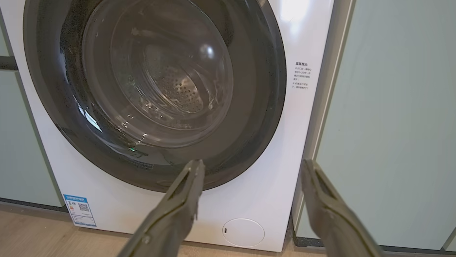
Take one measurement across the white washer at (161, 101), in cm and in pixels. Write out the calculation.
Actual size ~ 61.0 cm
Edges: (29, 101), (313, 101)
Size in the image = 313 - 29 = 284 px
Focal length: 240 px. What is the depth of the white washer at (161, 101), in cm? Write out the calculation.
Depth = focal length * actual size / size in the image = 240 * 61.0 / 284 = 51.5 cm
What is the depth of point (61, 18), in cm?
41.4
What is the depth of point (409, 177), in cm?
56.0
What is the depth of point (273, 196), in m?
0.58
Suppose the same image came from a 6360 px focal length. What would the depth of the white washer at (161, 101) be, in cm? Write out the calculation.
Depth = focal length * actual size / size in the image = 6360 * 61.0 / 284 = 1366.1 cm
